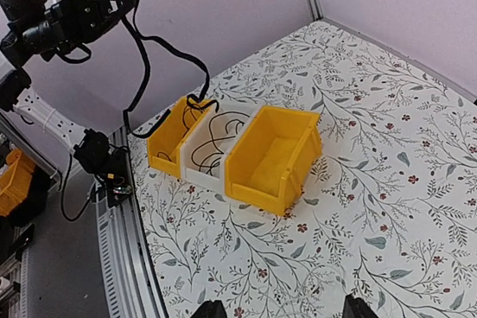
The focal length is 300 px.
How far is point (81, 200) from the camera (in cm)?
69.4
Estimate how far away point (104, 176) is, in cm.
64.1
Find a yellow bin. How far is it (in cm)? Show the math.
Pixel: (268, 164)
Opposite edges: (250, 203), (296, 111)
Size in pixels = sqrt((296 - 250)^2 + (203 - 111)^2) = 103 px
Actual size ≈ 18.0 cm
Distance = focal length * actual size / size in pixels = 300 * 18.0 / 103 = 52.4 cm
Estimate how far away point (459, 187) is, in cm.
41.7
